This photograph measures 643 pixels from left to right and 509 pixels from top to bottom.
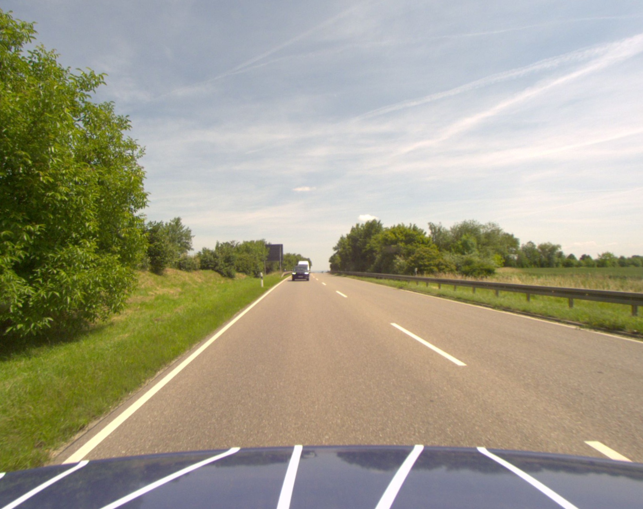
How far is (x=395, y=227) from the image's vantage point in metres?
42.5

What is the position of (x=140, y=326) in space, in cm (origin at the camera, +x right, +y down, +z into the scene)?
(-525, 208, 995)

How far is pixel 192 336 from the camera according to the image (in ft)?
25.6

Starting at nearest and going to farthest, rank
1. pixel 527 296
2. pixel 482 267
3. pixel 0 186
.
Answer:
pixel 0 186 < pixel 527 296 < pixel 482 267

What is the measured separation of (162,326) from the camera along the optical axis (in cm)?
981

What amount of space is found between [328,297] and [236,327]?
28.8 feet

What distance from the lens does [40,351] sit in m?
7.46

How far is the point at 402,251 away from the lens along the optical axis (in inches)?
1505

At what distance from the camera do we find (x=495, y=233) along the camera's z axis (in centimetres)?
6374

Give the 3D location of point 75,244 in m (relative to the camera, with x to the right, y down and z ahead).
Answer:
(-5.18, -0.20, 7.21)

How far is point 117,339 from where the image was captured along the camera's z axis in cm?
814

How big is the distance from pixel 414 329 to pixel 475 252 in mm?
47396

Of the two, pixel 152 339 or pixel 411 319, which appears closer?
pixel 152 339

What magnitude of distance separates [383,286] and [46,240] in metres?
22.9

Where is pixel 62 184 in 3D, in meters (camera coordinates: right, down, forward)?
(-4.87, -1.31, 6.46)

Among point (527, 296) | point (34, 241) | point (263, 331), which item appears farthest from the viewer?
point (527, 296)

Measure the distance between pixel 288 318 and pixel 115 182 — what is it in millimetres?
6113

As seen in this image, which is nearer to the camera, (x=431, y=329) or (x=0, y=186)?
(x=0, y=186)

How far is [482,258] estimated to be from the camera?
51845 mm

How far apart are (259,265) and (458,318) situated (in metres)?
40.8

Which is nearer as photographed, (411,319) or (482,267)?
(411,319)

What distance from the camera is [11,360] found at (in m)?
6.61

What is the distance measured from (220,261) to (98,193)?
27.2 metres
